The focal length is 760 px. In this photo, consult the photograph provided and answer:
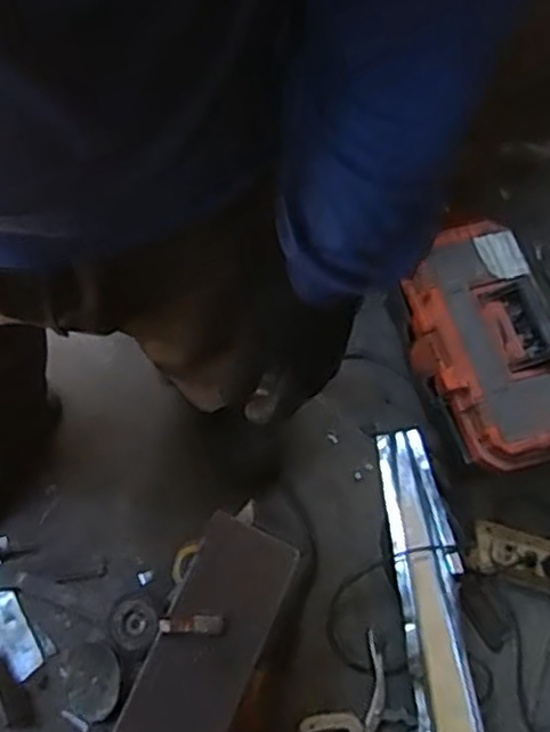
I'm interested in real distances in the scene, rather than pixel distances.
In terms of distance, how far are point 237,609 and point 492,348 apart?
21.47 inches

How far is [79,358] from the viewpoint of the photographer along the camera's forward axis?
4.340ft

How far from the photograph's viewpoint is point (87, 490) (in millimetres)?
1269

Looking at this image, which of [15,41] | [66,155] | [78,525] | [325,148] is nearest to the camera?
[15,41]

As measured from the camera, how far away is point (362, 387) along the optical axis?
1.347m

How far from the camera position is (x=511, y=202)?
1536 mm

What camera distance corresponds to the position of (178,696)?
94.4cm

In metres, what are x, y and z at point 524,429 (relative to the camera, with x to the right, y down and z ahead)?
(0.358, 0.089, 1.170)

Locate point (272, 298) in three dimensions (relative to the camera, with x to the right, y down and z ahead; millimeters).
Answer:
(-4, -52, 568)

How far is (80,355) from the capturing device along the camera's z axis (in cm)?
132.4

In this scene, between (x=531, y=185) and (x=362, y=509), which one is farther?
(x=531, y=185)

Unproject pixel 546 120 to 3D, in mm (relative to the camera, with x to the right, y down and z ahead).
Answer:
(508, -470, 1489)

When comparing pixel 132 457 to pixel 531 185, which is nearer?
pixel 132 457

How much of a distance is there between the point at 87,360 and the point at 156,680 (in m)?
0.575

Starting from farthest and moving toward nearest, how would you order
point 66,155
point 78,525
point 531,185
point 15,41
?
point 531,185 > point 78,525 > point 66,155 > point 15,41

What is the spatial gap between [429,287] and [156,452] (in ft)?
1.702

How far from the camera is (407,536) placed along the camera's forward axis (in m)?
1.255

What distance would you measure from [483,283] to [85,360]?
677 millimetres

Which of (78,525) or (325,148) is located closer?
(325,148)

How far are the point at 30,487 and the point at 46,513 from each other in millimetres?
52

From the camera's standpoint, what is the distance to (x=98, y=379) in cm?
131.8

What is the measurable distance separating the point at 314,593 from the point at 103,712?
371mm

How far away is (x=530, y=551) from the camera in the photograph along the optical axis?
1265 millimetres
